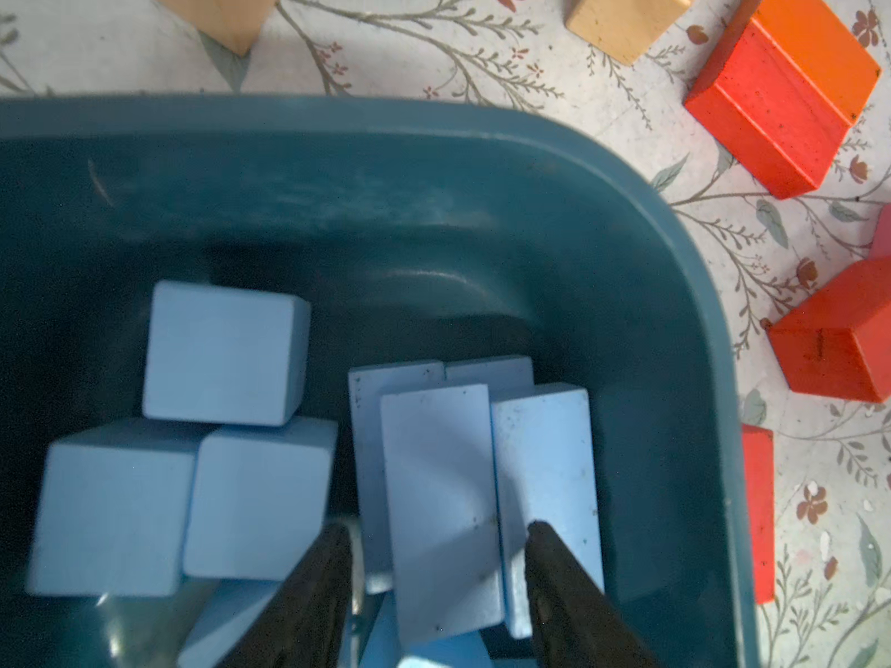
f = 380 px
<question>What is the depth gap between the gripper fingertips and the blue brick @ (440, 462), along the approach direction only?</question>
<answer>approx. 0.7 centimeters</answer>
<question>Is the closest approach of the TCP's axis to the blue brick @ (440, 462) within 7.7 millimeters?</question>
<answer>no</answer>
